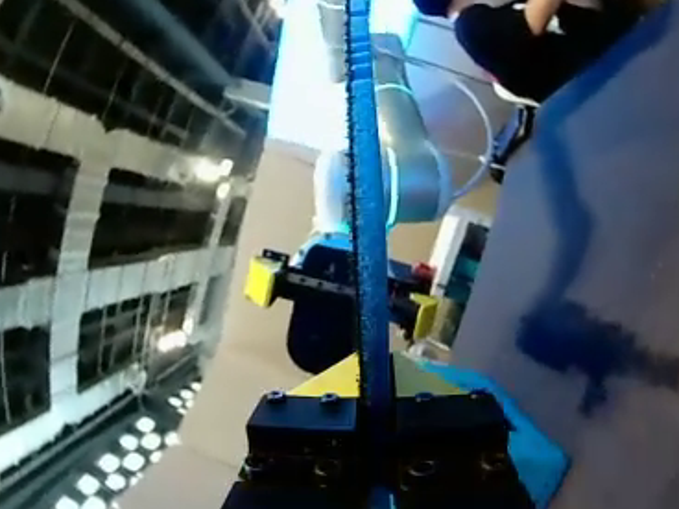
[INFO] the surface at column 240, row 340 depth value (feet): 9
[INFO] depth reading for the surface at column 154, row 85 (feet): 16
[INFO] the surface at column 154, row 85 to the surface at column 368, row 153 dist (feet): 19
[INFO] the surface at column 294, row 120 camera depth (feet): 7
